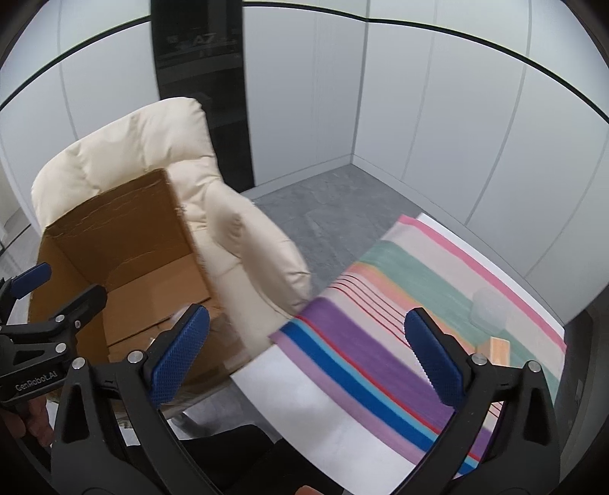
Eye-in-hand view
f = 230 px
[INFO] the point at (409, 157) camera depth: 119.3 centimetres
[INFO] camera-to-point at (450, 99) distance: 81.3 centimetres
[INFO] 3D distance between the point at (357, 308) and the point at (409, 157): 113.9 centimetres
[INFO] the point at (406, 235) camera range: 48.0 centimetres
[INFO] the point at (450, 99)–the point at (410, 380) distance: 116.5 centimetres
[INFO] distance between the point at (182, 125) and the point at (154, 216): 23.2 centimetres
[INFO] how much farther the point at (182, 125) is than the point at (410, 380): 16.8 centimetres
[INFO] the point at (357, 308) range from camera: 36.1 centimetres
